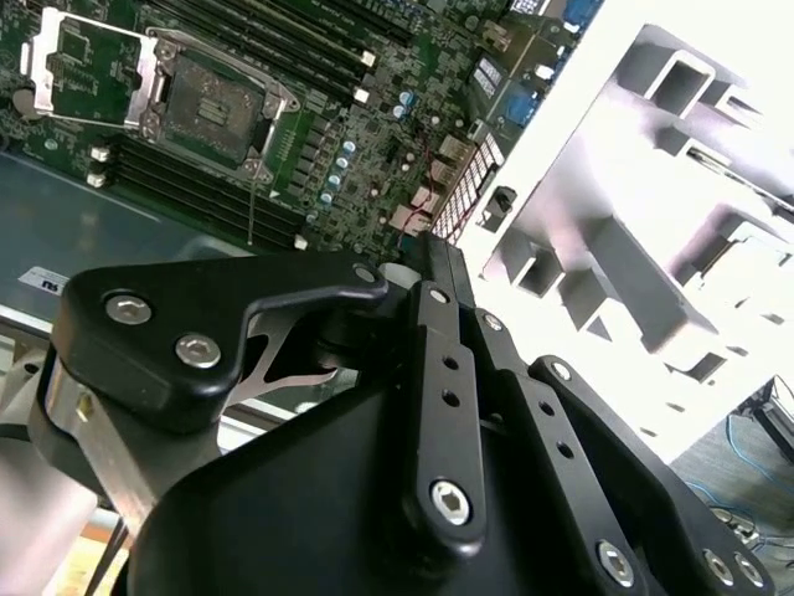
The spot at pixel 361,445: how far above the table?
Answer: Approx. 30.2 cm.
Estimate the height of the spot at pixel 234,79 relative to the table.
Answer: Approx. 1.5 cm.
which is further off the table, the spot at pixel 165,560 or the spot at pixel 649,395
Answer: The spot at pixel 165,560.
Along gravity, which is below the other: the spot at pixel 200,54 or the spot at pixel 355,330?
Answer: The spot at pixel 200,54.
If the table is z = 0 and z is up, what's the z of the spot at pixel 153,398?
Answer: Approx. 30.4 cm.
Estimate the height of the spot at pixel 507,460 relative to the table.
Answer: Approx. 29.5 cm.
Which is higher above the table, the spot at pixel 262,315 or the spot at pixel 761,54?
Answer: The spot at pixel 262,315.
